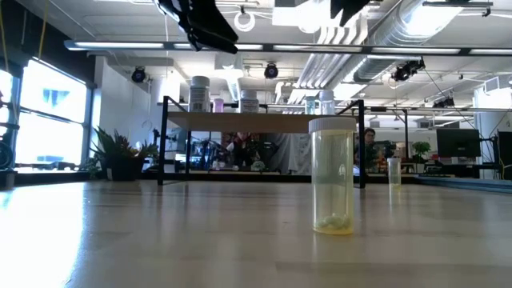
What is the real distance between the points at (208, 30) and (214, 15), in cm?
2.5
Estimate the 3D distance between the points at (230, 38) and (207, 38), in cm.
7.4
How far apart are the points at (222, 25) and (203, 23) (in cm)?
2.9
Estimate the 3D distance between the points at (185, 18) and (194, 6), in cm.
5.5
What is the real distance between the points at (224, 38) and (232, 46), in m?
0.053
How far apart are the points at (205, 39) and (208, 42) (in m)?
0.008
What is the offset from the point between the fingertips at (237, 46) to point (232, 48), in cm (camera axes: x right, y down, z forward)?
-1.0, -0.5, 2.1
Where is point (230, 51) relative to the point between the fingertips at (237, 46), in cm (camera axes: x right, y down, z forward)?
-1.3, 0.1, 2.1
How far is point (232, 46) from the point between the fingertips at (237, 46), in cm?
2.5
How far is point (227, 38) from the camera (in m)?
0.414
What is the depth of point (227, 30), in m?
0.413
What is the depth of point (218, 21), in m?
0.408
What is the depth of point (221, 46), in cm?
46.7
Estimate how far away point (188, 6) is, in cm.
41.2
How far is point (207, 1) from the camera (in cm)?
38.7
